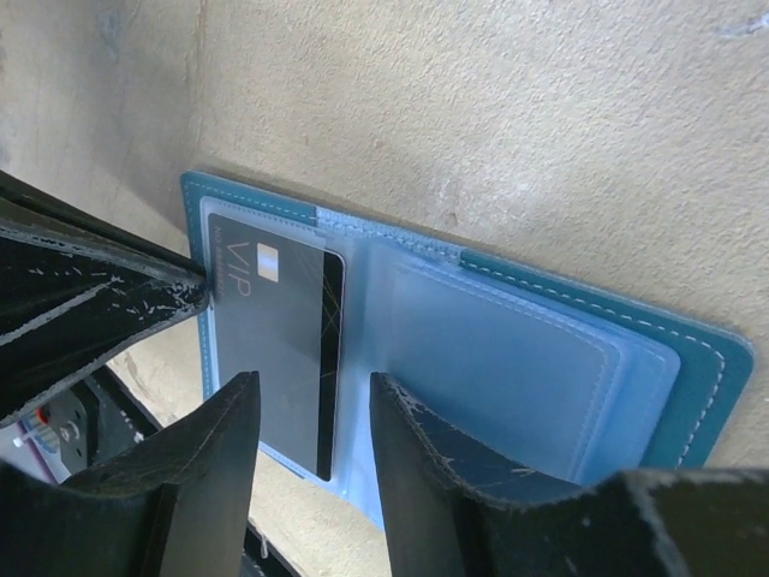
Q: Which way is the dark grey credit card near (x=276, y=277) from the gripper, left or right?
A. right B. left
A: B
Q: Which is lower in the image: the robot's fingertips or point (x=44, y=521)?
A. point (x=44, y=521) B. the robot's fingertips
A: A
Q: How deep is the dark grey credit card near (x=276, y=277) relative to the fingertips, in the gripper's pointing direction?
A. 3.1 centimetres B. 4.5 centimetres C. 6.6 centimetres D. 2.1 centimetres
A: A
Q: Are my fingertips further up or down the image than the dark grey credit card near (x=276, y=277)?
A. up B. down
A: B
